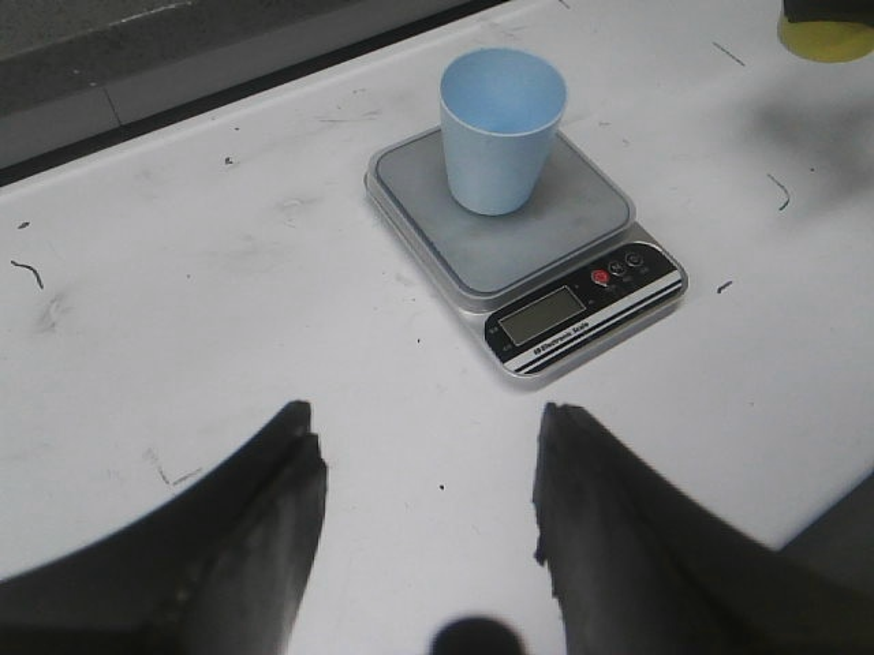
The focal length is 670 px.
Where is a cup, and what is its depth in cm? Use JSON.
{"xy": [501, 94], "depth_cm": 42.2}
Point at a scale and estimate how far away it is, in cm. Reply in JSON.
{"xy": [553, 280], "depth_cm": 43.0}
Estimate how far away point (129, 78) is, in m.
0.488
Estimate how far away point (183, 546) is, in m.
0.075
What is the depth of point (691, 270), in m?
0.468
